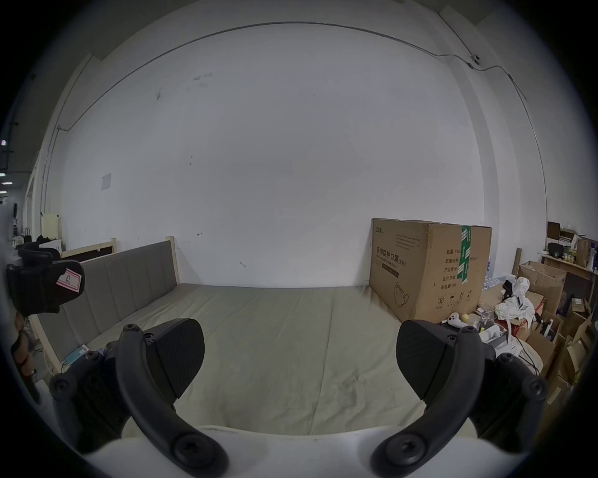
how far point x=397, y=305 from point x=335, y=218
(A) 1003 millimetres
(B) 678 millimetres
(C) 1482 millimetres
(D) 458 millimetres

B

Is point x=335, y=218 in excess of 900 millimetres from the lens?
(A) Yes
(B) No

A

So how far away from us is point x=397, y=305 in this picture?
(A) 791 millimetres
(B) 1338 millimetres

A

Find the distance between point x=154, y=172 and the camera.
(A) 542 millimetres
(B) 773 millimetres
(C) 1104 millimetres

C

